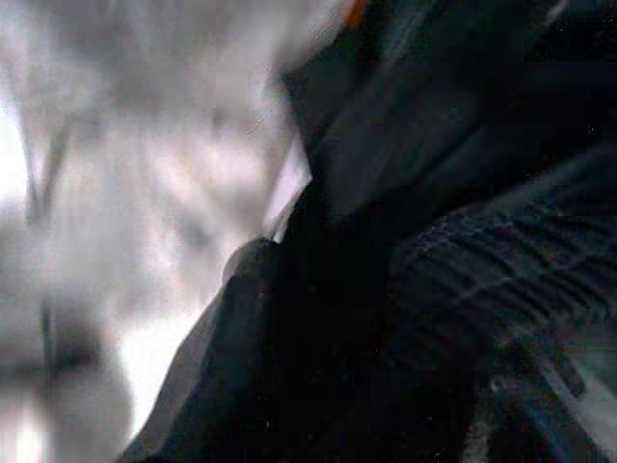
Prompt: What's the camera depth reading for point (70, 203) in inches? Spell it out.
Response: Thirty-two inches.

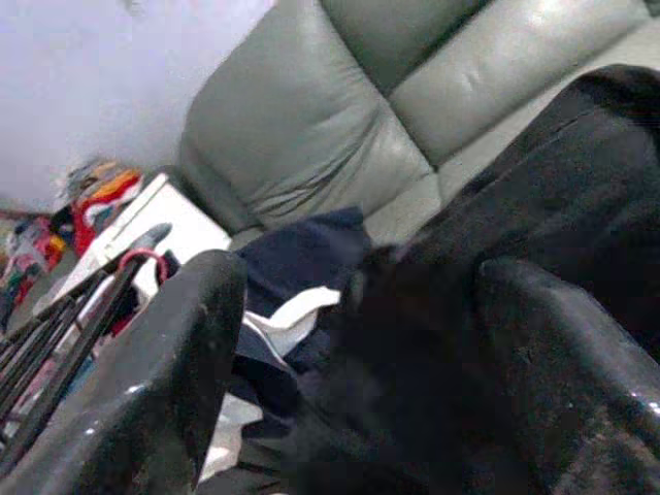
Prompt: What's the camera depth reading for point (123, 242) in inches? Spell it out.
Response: Thirty-eight inches.

